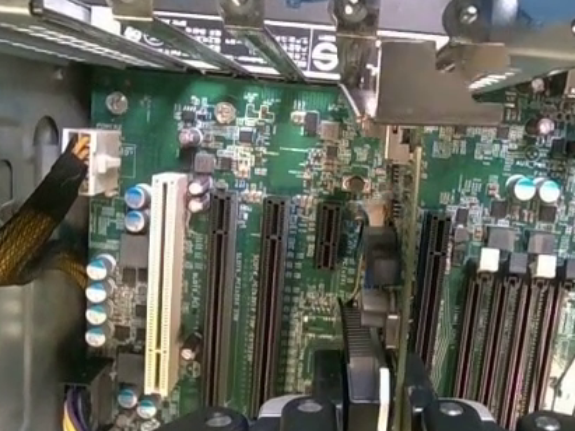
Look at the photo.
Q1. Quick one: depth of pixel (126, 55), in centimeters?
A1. 16.6 centimeters

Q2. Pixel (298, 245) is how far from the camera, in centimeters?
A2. 21.6 centimeters

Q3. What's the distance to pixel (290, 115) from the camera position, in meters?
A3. 0.210 meters

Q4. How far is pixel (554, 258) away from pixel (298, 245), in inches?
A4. 3.7 inches

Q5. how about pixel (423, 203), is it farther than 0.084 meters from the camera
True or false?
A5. true

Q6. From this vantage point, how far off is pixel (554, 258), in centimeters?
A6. 18.9 centimeters

